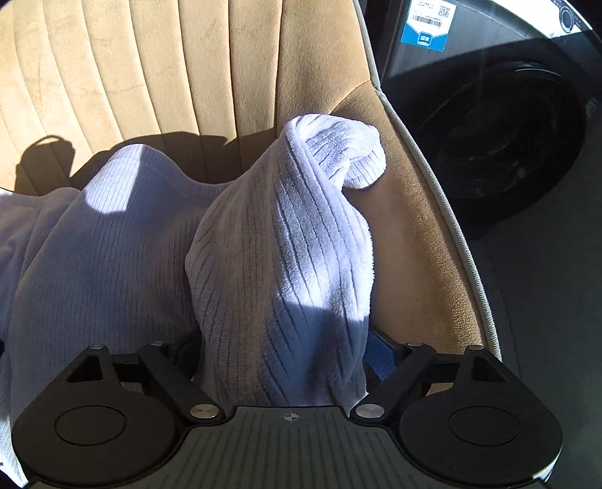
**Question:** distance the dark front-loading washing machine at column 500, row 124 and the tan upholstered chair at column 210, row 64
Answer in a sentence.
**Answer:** In the real scene, the dark front-loading washing machine at column 500, row 124 and the tan upholstered chair at column 210, row 64 are separated by 21.4 inches, point to point.

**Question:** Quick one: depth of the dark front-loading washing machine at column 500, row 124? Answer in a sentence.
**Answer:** The camera sees the dark front-loading washing machine at column 500, row 124 at a depth of 15.5 inches.

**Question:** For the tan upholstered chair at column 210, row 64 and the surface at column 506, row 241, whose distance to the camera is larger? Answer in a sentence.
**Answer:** Comparing the tan upholstered chair at column 210, row 64 with the surface at column 506, row 241, the object at greater depth is the surface at column 506, row 241.

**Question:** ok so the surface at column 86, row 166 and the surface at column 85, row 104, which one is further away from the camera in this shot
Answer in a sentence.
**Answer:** Ranking the surface at column 86, row 166 and the surface at column 85, row 104 by depth, the farther comes out as the surface at column 86, row 166.

